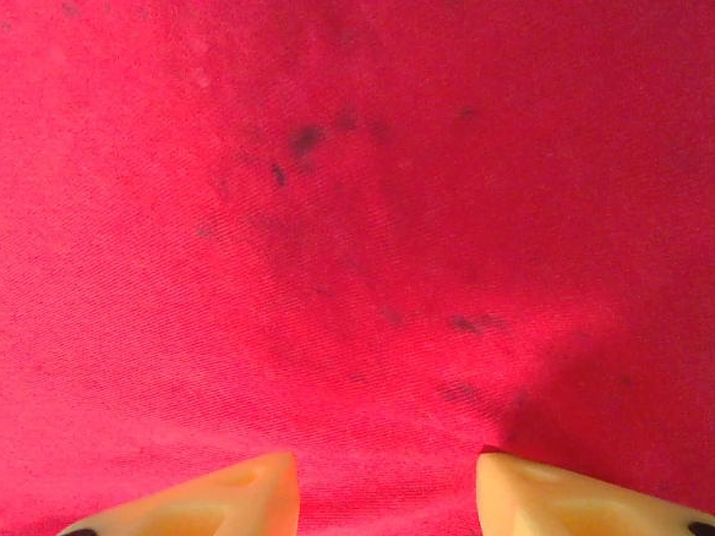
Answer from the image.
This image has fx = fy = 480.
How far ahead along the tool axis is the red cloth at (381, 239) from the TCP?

Roughly 0.7 centimetres ahead of the tips.

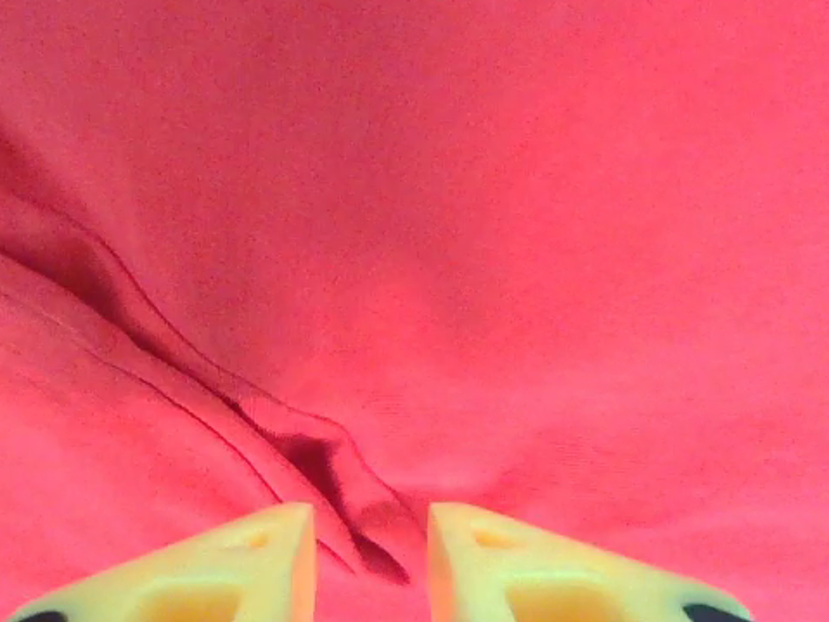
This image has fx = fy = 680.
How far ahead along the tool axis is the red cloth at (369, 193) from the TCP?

Roughly 2.9 centimetres ahead of the tips.

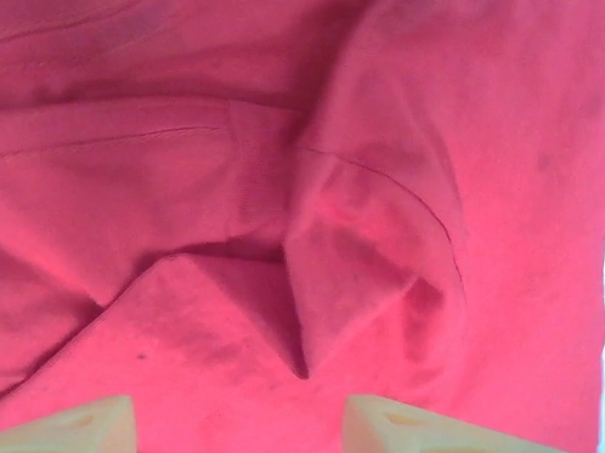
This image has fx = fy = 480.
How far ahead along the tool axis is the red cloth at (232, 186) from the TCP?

Roughly 4.9 centimetres ahead of the tips.

